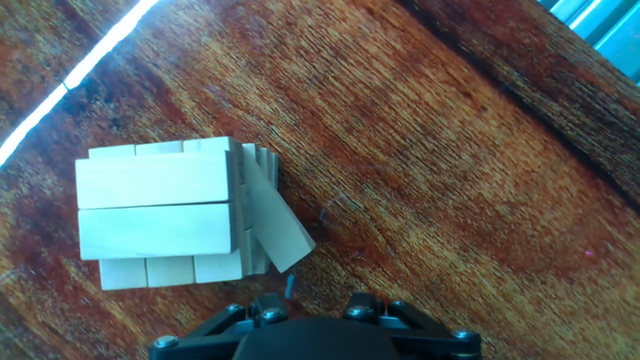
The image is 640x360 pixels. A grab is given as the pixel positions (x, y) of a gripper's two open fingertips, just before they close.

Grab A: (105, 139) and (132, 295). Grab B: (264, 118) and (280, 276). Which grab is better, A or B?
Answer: A

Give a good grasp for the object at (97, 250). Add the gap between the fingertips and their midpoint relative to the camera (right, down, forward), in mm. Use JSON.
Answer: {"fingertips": [[202, 129], [214, 288]], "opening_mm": 90, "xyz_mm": [-65, 18, 255]}

